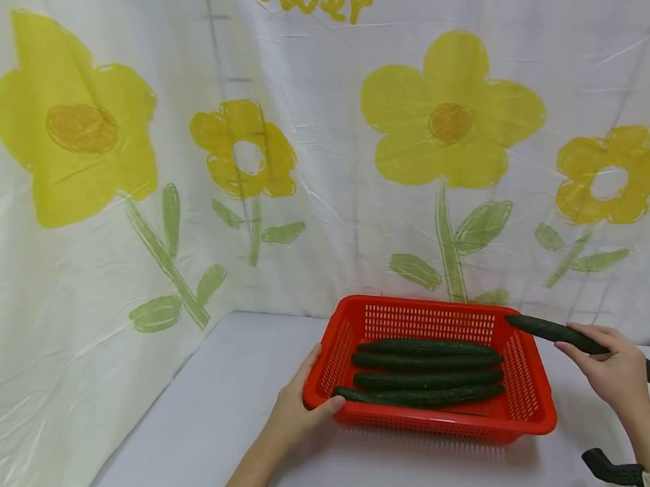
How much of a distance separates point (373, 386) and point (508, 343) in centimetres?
25.6

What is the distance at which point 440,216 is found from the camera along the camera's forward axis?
0.604 metres

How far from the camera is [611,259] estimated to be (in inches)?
22.17

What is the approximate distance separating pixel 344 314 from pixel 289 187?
0.896 feet

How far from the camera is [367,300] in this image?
69.3 centimetres

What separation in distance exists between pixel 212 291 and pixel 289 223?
0.783 ft

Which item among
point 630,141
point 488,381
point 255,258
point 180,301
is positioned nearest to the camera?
point 630,141

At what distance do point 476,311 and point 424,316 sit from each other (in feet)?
0.337

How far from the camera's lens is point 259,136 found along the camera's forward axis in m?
0.602

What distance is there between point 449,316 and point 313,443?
1.068 ft

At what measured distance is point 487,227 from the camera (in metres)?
0.593

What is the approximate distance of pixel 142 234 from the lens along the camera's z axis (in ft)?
1.844

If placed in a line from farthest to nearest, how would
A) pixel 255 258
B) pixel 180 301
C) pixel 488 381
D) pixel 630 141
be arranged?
pixel 255 258 > pixel 180 301 > pixel 488 381 > pixel 630 141

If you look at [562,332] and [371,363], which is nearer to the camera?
[562,332]

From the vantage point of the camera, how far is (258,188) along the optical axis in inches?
25.49

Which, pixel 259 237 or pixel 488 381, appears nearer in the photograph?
pixel 488 381

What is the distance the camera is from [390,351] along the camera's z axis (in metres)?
0.650

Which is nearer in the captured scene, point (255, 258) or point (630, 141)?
point (630, 141)

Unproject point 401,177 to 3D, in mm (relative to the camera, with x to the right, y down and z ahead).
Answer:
(124, -121, 576)

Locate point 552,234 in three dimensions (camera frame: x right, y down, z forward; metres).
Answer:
(0.394, -0.017, 0.572)

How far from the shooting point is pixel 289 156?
0.598 metres

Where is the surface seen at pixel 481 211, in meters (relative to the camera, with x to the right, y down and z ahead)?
(0.267, -0.062, 0.584)

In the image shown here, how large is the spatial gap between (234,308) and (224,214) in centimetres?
25.5
